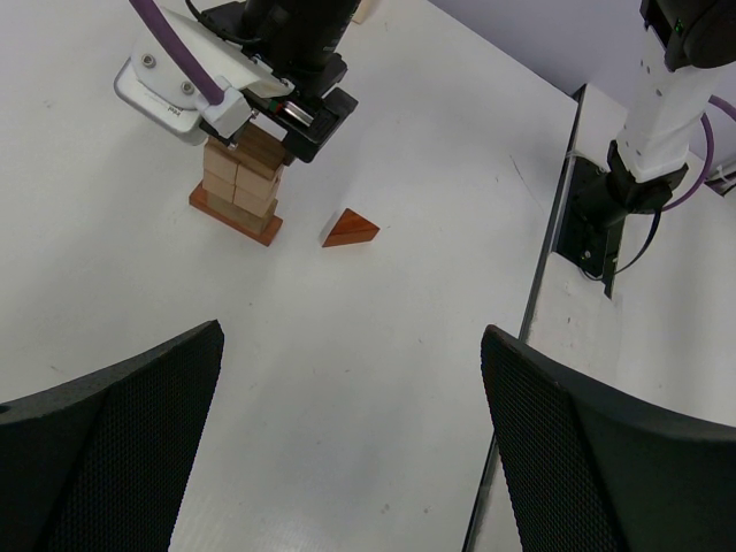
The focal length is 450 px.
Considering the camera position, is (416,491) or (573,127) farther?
(573,127)

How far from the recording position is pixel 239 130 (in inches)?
8.90

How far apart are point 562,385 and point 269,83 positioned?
0.208 metres

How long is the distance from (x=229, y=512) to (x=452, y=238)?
372 millimetres

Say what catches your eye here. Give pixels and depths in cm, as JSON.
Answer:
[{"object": "tower", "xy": [238, 190], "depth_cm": 39.3}]

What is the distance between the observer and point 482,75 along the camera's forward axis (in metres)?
0.697

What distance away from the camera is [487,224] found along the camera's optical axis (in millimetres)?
578

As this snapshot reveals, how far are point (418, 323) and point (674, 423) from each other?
41.6cm

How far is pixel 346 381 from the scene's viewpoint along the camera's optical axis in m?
0.435

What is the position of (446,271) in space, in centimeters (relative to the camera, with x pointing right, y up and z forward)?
(9.4, 0.8, 52.7)

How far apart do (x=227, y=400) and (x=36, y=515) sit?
13.25 inches

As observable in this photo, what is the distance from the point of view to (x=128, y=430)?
0.093 metres

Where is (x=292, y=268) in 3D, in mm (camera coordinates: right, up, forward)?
(-75, 11, 460)

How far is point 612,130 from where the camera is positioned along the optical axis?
75.5 centimetres

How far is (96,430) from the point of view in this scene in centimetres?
8.2

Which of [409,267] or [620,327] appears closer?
[409,267]

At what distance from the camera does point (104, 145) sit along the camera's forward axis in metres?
0.441

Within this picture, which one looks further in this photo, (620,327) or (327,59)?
(620,327)
